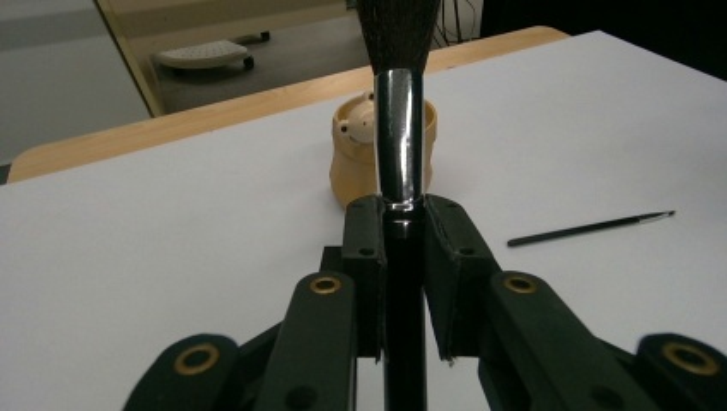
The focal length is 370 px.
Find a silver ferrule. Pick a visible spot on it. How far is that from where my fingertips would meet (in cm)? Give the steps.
Where the fingertips would meet: pixel (395, 229), depth ≈ 11.4 cm
Silver ferrule: pixel (396, 83), depth ≈ 8.8 cm
Forward = object depth − fingertip depth = 8.8 − 11.4 = -2.6 cm
Right of the fingertips ≈ -0.2 cm
Down from the fingertips ≈ -3.6 cm
Straight-line distance = √(forward² + right² + down²) = √((-2.6)² + (-0.2)² + (-3.6)²) = 4.4 cm
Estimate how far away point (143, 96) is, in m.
1.30
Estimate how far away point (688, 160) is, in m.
0.35
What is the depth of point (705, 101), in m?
0.43
